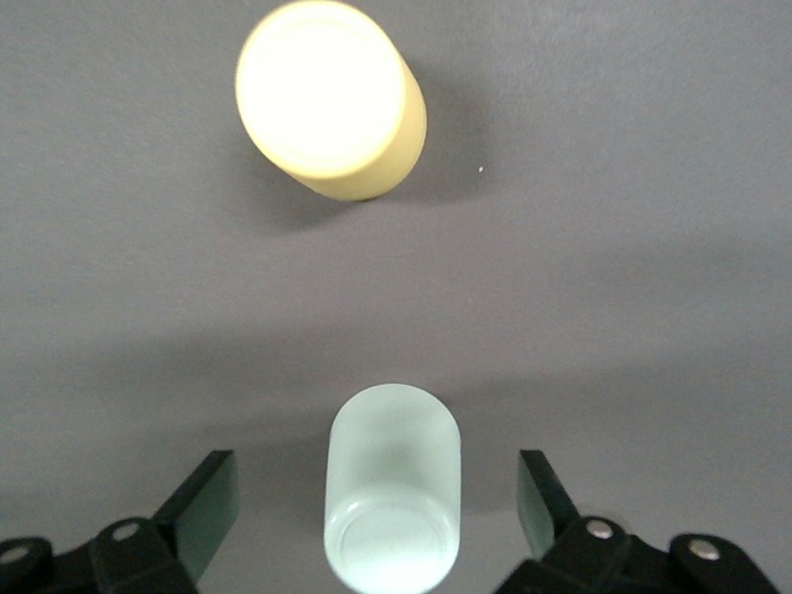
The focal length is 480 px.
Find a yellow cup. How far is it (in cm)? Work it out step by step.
Pixel: (332, 100)
Opposite edges: (258, 149), (399, 55)
Span in the image = sqrt((399 - 258)^2 + (149 - 55)^2) = 169 px
Real span: about 5.7 cm
Depth = focal length * real span / span in the image = 480 * 5.7 / 169 = 16.2 cm
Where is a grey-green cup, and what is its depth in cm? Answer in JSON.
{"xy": [391, 496], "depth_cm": 17.5}
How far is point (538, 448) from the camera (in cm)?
27.4
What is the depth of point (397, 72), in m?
0.15
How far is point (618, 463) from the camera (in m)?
0.28
